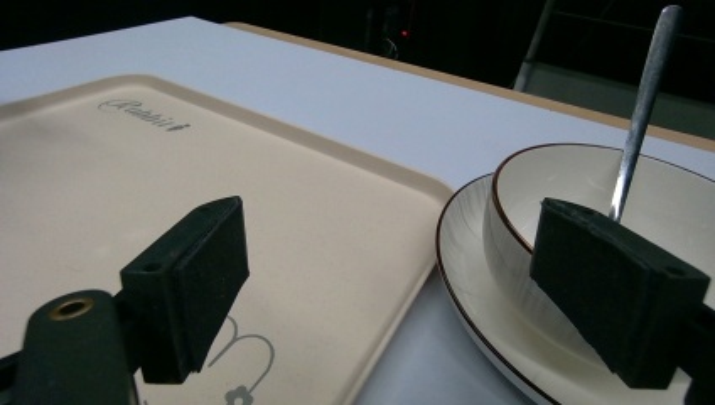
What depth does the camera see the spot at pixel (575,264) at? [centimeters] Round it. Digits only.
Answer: 8
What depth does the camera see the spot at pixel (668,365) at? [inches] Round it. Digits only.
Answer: 3
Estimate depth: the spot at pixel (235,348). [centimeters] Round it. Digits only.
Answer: 19
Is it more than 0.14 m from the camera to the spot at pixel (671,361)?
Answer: No
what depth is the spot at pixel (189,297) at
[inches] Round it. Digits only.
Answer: 3
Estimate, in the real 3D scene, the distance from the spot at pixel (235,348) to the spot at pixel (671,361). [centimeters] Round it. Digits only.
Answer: 18
